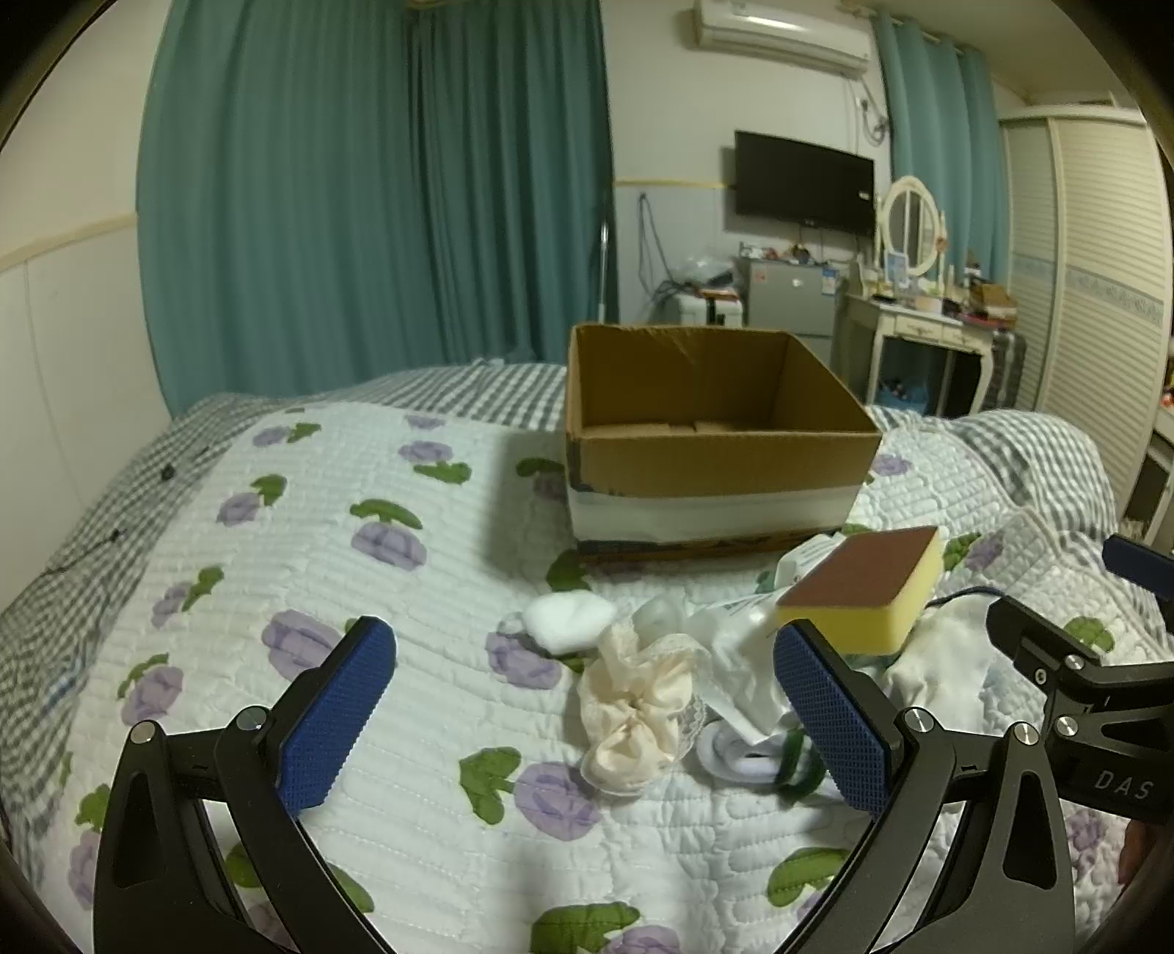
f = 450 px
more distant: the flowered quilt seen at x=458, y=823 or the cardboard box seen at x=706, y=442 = cardboard box
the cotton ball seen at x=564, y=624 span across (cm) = 3.8
